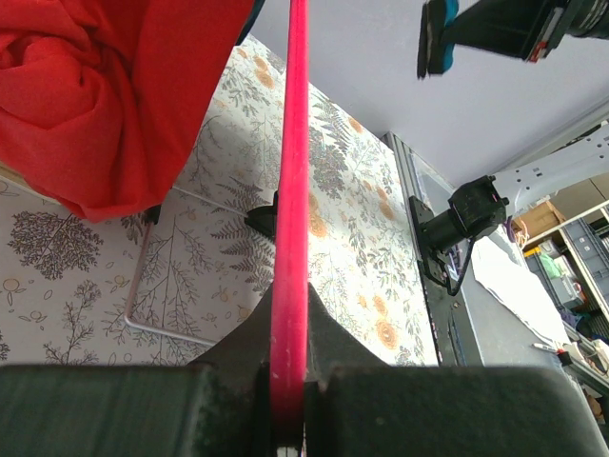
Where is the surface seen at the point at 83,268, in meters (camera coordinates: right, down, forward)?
(-0.167, 0.030, 0.305)

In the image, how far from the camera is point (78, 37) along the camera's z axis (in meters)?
0.273

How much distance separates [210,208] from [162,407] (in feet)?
1.354

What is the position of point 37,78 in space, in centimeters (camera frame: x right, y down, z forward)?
(-15.6, -8.7, 23.5)

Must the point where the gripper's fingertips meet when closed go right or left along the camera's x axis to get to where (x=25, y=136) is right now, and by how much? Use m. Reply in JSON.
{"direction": "left", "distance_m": 0.162}

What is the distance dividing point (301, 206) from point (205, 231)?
341mm

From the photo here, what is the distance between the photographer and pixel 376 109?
918mm

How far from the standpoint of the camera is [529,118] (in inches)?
37.30

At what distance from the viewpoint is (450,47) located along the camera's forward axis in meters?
0.410

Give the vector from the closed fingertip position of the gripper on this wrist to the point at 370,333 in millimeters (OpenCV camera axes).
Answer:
(85, 109, 355)

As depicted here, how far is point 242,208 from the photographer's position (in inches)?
18.37

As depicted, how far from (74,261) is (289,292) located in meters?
0.285

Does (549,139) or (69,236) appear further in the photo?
(549,139)

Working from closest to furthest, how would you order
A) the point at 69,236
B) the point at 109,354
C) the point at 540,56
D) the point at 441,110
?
1. the point at 109,354
2. the point at 69,236
3. the point at 540,56
4. the point at 441,110

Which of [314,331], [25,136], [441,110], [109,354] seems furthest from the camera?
[441,110]

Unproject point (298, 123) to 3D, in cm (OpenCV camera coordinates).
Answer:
(-0.1, -2.5, 9.6)

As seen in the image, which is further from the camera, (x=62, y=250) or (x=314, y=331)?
(x=62, y=250)

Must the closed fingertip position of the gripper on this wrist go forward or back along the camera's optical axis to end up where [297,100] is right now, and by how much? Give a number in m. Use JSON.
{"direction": "back", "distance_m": 0.048}

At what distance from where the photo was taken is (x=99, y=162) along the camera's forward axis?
27.6 cm

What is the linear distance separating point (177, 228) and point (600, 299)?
4225 mm

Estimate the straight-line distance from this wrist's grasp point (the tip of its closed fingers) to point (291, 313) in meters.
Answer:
0.075

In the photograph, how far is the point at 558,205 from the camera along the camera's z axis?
3996 millimetres

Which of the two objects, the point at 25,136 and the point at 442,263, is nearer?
the point at 25,136

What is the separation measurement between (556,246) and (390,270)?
4180mm

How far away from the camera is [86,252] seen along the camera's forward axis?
31.3 cm

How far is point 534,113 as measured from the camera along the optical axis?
0.936 metres

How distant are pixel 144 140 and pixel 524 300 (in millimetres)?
943
